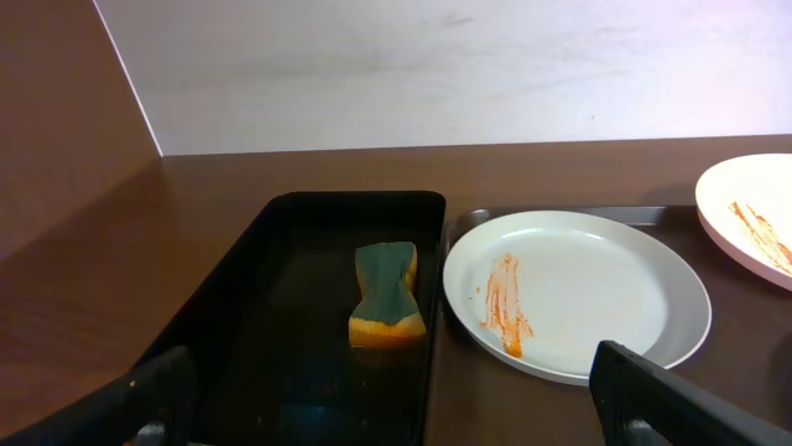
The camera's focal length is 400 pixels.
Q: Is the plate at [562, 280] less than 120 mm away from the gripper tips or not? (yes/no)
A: No.
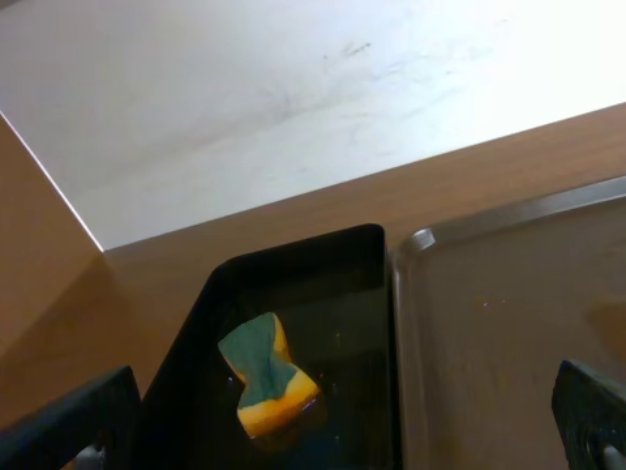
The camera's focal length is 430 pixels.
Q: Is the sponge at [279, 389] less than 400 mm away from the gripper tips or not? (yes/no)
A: Yes.
